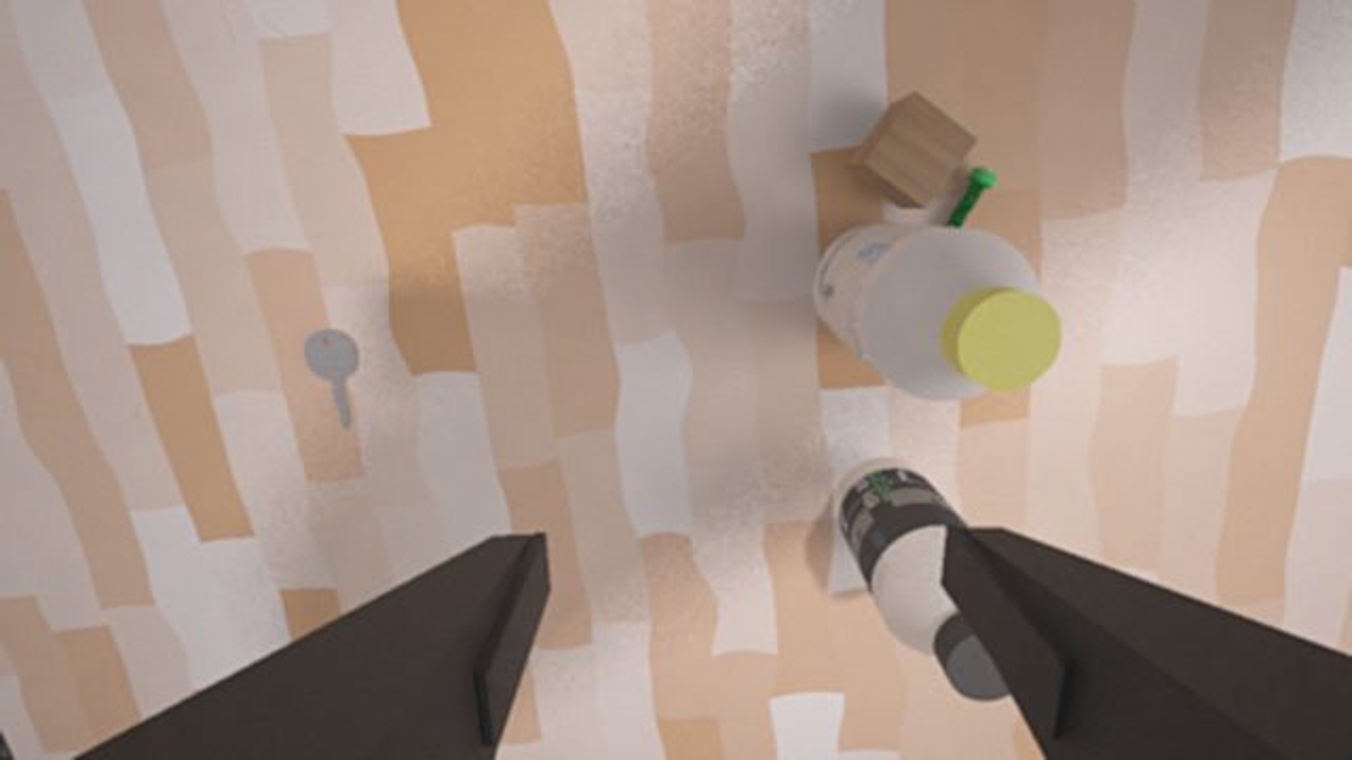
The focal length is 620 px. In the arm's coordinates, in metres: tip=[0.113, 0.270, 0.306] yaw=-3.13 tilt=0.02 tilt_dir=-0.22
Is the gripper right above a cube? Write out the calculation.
Cube: pixel (911, 153)
Where the gripper would land: (708, 325)
Error right in the image: about 0.086 m
Error up in the image: about 0.079 m
Image right, in the arm's axes = (cos(yaw), sin(yaw)) = (cos(-3.13), sin(-3.13)) = (-1.000, -0.012)
Image up, in the arm's axes = (-sin(yaw), cos(yaw)) = (0.012, -1.000)
Move = error right * image right + error up * image up = 0.086 * (-1.000, -0.012) + 0.079 * (0.012, -1.000) = (-0.085, -0.080) m
New position = tip + move = (0.113, 0.270) + (-0.085, -0.080) = (0.028, 0.190) m
Length of the move = sqrt((-0.085)^2 + (-0.080)^2) = 0.117 m
Lined up (within 0.02 m)? 0.117 >= 0.02, so no
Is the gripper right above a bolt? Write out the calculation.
Bolt: pixel (970, 195)
Where the gripper would land: (708, 325)
Error right in the image: about 0.123 m
Error up in the image: about 0.062 m
Image right, in the arm's axes = (cos(yaw), sin(yaw)) = (cos(-3.13), sin(-3.13)) = (-1.000, -0.012)
Image up, in the arm's axes = (-sin(yaw), cos(yaw)) = (0.012, -1.000)
Move = error right * image right + error up * image up = 0.123 * (-1.000, -0.012) + 0.062 * (0.012, -1.000) = (-0.122, -0.063) m
New position = tip + move = (0.113, 0.270) + (-0.122, -0.063) = (-0.009, 0.207) m
Length of the move = sqrt((-0.122)^2 + (-0.063)^2) = 0.137 m
Lined up (within 0.02 m)? 0.137 >= 0.02, so no
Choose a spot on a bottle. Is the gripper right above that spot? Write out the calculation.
Bottle: pixel (939, 309)
Where the gripper would land: (708, 325)
Error right in the image: about 0.070 m
Error up in the image: about 0.026 m
Image right, in the arm's axes = (cos(yaw), sin(yaw)) = (cos(-3.13), sin(-3.13)) = (-1.000, -0.012)
Image up, in the arm's axes = (-sin(yaw), cos(yaw)) = (0.012, -1.000)
Move = error right * image right + error up * image up = 0.070 * (-1.000, -0.012) + 0.026 * (0.012, -1.000) = (-0.070, -0.027) m
New position = tip + move = (0.113, 0.270) + (-0.070, -0.027) = (0.043, 0.243) m
Length of the move = sqrt((-0.070)^2 + (-0.027)^2) = 0.075 m
Lined up (within 0.02 m)? 0.075 >= 0.02, so no
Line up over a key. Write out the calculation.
Key: pixel (334, 364)
Where the gripper would land: (708, 325)
Error right in the image: about -0.196 m
Error up in the image: about -0.018 m
Image right, in the arm's axes = (cos(yaw), sin(yaw)) = (cos(-3.13), sin(-3.13)) = (-1.000, -0.012)
Image up, in the arm's axes = (-sin(yaw), cos(yaw)) = (0.012, -1.000)
Move = error right * image right + error up * image up = -0.196 * (-1.000, -0.012) + (-0.018) * (0.012, -1.000) = (0.196, 0.020) m
New position = tip + move = (0.113, 0.270) + (0.196, 0.020) = (0.309, 0.290) m
Length of the move = sqrt(0.196^2 + 0.020^2) = 0.197 m
Lined up to begin with (within 0.02 m)? 0.197 >= 0.02, so no
